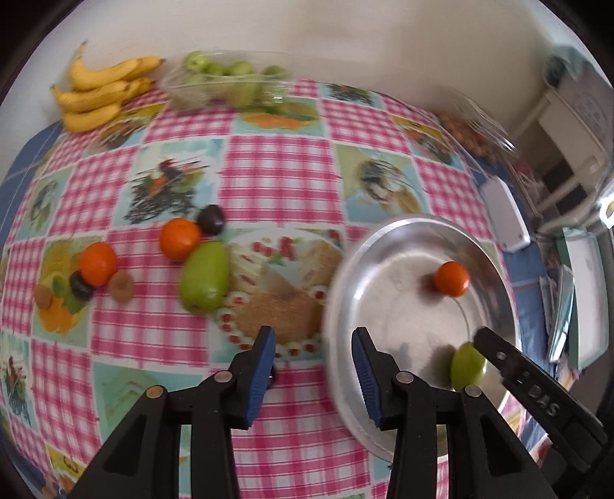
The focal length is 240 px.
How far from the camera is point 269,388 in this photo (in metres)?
0.156

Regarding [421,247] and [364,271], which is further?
[421,247]

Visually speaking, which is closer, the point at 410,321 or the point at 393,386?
the point at 393,386

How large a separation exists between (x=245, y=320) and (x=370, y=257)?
11.3cm

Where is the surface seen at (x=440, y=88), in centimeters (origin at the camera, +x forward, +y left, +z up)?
(31.7, -26.2, 36.9)

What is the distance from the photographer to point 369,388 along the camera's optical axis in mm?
76

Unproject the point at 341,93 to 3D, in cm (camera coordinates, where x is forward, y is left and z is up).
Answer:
(31.6, -5.1, 30.2)

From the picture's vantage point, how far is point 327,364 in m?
0.143

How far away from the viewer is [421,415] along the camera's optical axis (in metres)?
0.055

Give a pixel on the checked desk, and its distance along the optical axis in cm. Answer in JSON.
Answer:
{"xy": [276, 172], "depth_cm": 22.5}

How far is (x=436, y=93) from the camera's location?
1.073ft

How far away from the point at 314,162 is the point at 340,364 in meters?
0.203

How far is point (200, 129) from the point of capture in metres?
0.228

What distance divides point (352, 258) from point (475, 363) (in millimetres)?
149

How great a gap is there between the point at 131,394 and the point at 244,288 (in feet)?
0.450

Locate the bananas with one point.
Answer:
(101,90)

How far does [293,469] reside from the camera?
5.32 inches

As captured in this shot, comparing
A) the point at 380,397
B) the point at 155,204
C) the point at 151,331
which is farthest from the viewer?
the point at 155,204

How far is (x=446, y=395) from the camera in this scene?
0.218ft
